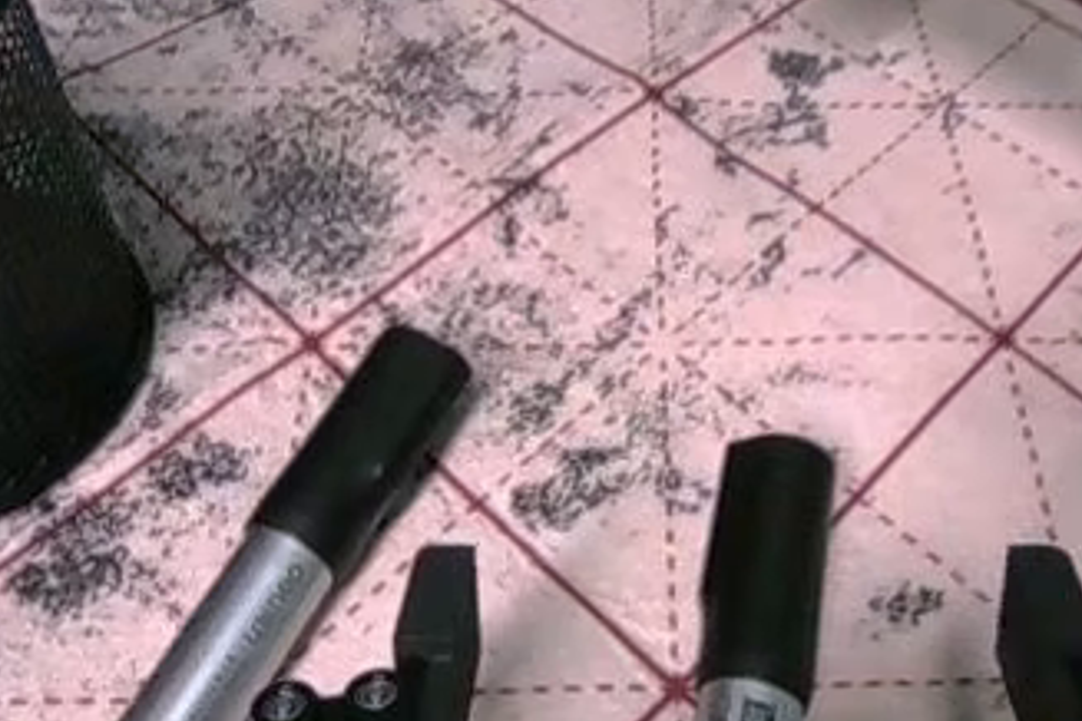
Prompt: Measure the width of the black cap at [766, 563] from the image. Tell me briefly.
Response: 20 millimeters

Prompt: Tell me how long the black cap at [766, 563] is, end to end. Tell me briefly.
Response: 42 millimeters, roughly.

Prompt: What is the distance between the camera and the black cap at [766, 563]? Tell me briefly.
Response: Looks like 216 millimeters.

